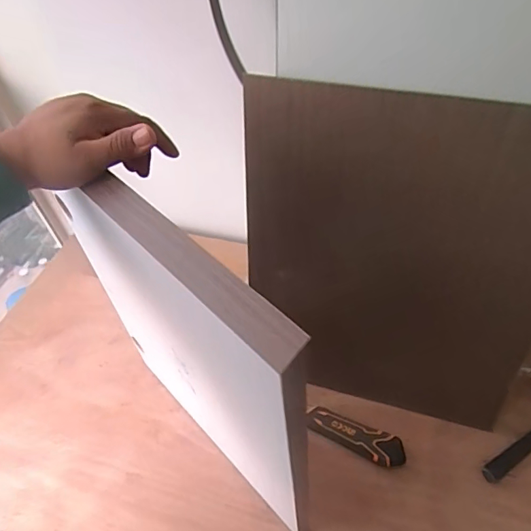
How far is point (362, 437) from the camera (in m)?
0.67
